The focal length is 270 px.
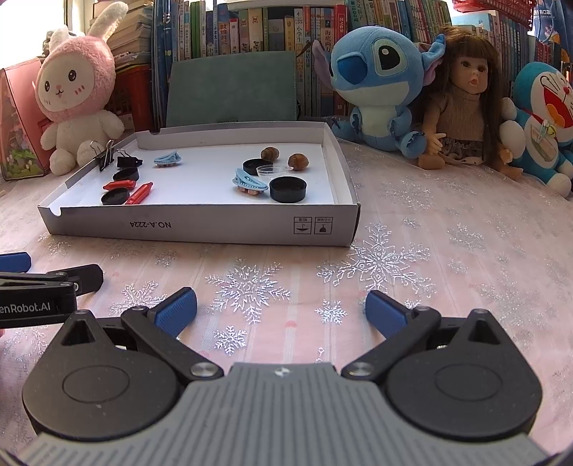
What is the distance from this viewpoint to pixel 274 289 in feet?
0.529

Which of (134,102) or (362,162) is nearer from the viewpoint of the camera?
(362,162)

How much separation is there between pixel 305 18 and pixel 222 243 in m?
0.416

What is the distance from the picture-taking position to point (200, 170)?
0.972ft

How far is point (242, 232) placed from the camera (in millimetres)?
185

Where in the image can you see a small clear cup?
(270,171)

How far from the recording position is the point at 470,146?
0.329 metres

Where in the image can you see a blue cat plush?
[544,122]

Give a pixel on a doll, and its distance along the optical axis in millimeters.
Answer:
(462, 103), 304 millimeters

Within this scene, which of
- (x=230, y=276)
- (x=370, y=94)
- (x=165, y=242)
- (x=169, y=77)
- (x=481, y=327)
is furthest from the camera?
(x=169, y=77)

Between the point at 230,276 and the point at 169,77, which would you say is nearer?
the point at 230,276

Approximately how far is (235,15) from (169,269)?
1.465 ft

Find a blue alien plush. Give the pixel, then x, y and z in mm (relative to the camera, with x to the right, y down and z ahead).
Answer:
(380, 82), at (121, -183, 285)

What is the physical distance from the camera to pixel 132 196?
0.233 m

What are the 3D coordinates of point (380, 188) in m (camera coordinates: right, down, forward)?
(0.102, -0.042, 0.266)

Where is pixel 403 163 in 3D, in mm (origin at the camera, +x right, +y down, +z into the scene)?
(158, -86, 322)

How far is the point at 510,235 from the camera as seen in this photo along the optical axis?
7.89 inches

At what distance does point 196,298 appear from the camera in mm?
143

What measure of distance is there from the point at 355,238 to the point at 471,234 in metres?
0.119

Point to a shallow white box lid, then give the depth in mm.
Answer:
(201, 226), 183 mm

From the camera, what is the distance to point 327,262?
0.180 meters

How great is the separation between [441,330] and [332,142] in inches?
9.85
